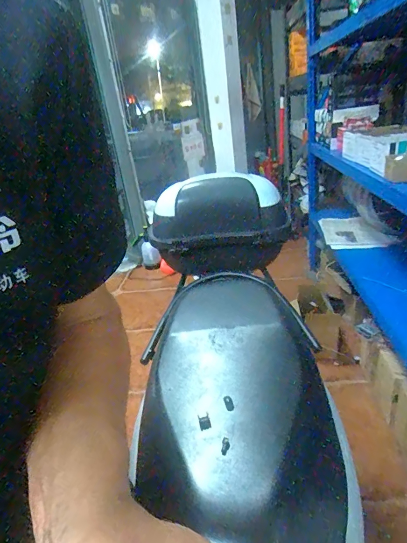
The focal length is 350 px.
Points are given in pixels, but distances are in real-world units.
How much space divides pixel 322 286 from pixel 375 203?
20.82 inches

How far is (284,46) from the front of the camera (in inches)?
93.90

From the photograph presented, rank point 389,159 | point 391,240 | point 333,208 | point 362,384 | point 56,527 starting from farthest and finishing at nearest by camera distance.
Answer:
point 333,208 → point 391,240 → point 362,384 → point 389,159 → point 56,527

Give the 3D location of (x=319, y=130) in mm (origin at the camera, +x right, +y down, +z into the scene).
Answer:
(680, -829, 2042)

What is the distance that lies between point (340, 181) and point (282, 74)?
0.966m

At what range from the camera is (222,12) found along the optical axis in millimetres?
2272

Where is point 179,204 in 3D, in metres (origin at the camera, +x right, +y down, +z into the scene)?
(-0.059, -0.165, 0.866)

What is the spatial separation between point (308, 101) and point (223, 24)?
2.678 ft

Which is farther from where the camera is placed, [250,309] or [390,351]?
[390,351]

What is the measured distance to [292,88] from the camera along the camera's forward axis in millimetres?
2378

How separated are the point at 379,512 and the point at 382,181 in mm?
1064

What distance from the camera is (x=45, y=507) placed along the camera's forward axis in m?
0.187

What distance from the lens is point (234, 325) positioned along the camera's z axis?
27.56 inches

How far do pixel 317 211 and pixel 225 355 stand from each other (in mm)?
2123

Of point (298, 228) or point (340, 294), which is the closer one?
point (340, 294)

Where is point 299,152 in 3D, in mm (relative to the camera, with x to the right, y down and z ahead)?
(738, -907, 2671)

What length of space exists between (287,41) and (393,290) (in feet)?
6.173

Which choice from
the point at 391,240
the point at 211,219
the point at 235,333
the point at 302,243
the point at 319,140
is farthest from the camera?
the point at 302,243

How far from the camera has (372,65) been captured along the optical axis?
2.072 metres

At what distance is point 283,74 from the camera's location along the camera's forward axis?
2500mm

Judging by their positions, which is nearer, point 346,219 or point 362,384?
point 362,384

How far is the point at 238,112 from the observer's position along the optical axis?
269.0cm

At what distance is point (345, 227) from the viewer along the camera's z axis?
2172mm
